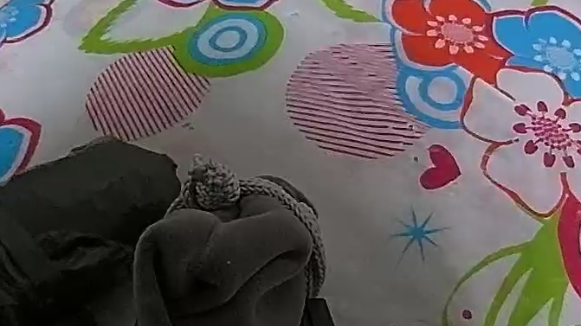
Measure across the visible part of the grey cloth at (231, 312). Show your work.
Actual size ≈ 2.9 cm
Opposite edges: (137, 312), (302, 312)
Size in pixels = 302 − 137 = 165 px
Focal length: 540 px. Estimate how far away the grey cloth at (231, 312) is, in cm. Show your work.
Depth = focal length × actual size / size in pixels = 540 × 2.9 / 165 = 9.5 cm
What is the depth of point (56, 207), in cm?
13.9
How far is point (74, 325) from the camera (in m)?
0.131
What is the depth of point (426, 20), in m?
0.219
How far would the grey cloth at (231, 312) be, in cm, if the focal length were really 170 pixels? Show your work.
Depth = focal length × actual size / size in pixels = 170 × 2.9 / 165 = 3.0 cm
